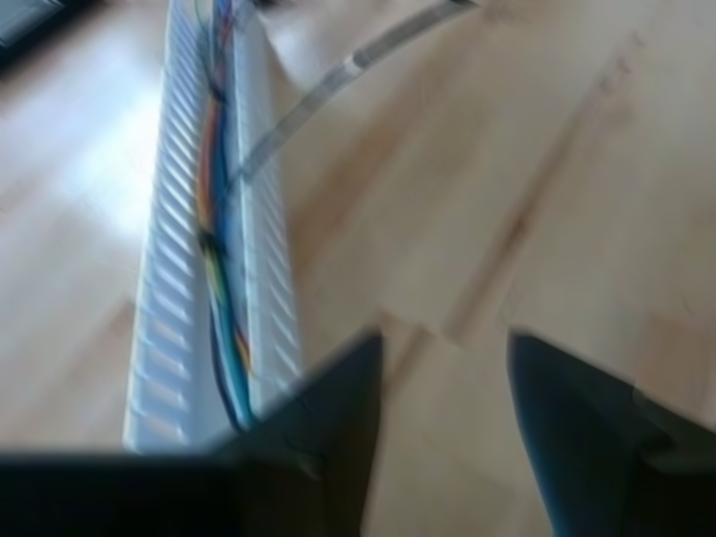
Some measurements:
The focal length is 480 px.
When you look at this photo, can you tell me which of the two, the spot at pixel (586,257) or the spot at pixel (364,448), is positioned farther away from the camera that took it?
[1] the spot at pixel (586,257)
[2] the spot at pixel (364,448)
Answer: [1] the spot at pixel (586,257)
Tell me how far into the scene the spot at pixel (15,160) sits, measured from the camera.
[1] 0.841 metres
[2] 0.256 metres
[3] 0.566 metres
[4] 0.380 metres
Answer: [4] 0.380 metres
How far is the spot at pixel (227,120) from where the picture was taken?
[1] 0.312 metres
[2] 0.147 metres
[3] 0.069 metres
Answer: [1] 0.312 metres
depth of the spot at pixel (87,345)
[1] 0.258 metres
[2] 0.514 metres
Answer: [1] 0.258 metres
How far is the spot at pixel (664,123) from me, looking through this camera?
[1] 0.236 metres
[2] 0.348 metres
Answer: [1] 0.236 metres
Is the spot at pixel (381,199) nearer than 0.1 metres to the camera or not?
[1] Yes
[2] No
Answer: [2] No
